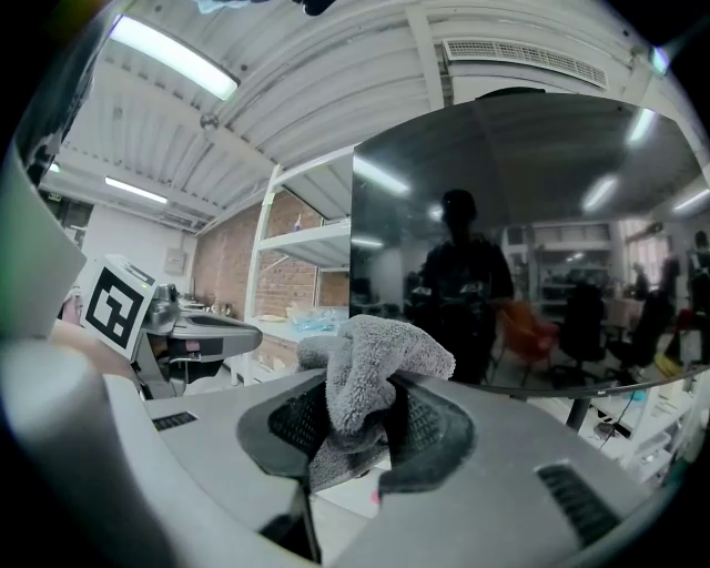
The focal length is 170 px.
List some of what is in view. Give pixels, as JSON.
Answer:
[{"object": "screen", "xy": [534, 244]}, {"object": "cloth", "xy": [372, 373]}]

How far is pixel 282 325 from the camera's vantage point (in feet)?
2.351

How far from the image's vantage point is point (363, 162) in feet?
1.549

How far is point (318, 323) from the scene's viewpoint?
2.130 ft

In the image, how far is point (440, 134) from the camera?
12.81 inches

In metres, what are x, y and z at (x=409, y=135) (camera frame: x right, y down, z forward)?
(0.145, -0.419, 0.378)

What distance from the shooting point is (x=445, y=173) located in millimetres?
328

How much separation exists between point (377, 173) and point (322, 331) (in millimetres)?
579

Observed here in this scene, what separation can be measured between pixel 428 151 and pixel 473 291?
0.362 m

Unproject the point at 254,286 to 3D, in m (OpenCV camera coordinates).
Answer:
(-0.570, 0.022, 0.834)

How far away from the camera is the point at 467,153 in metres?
0.292

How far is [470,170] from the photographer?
293 mm

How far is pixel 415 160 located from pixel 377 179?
0.117 m

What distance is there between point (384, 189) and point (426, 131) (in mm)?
208

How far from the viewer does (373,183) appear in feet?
1.465
